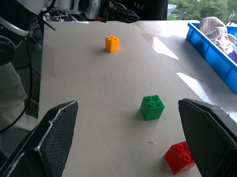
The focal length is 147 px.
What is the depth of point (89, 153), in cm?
21.5
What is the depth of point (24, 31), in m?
0.264
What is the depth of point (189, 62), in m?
0.437
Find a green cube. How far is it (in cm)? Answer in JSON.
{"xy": [151, 107], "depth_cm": 24.8}
